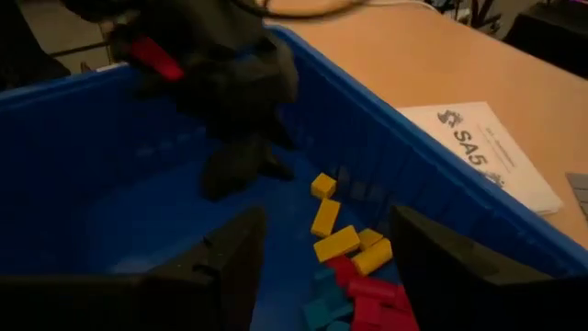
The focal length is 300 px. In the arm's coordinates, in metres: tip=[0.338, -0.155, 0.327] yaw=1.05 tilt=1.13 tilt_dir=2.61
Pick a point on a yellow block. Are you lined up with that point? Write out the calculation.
Yellow block: pixel (340, 244)
Where the gripper would land if lowered vertically: below the image
Gap right in the image ~ 0.057 m
Gap up in the image ~ 0.160 m
Image right, in the arm's axes = (cos(yaw), sin(yaw)) = (cos(1.05), sin(1.05)) = (0.498, 0.867)
Image up, in the arm's axes = (-sin(yaw), cos(yaw)) = (-0.867, 0.498)
Move = gap right * image right + gap up * image up = 0.057 * (0.498, 0.867) + 0.160 * (-0.867, 0.498) = (-0.110, 0.129) m
New position = tip + move = (0.338, -0.155) + (-0.110, 0.129) = (0.228, -0.026) m
Length of the move = sqrt((-0.110)**2 + 0.129**2) = 0.170 m
Lined up (within 0.02 m)? 0.170 >= 0.02, so no
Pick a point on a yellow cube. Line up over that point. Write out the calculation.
Yellow cube: pixel (368, 234)
Where the gripper would land if lowered vertically: below the image
Gap right in the image ~ 0.102 m
Gap up in the image ~ 0.177 m
Image right, in the arm's axes = (cos(yaw), sin(yaw)) = (cos(1.05), sin(1.05)) = (0.498, 0.867)
Image up, in the arm's axes = (-sin(yaw), cos(yaw)) = (-0.867, 0.498)
Move = gap right * image right + gap up * image up = 0.102 * (0.498, 0.867) + 0.177 * (-0.867, 0.498) = (-0.103, 0.177) m
New position = tip + move = (0.338, -0.155) + (-0.103, 0.177) = (0.235, 0.022) m
Length of the move = sqrt((-0.103)**2 + 0.177**2) = 0.205 m
Already lined up (within 0.02 m)? 0.205 >= 0.02, so no
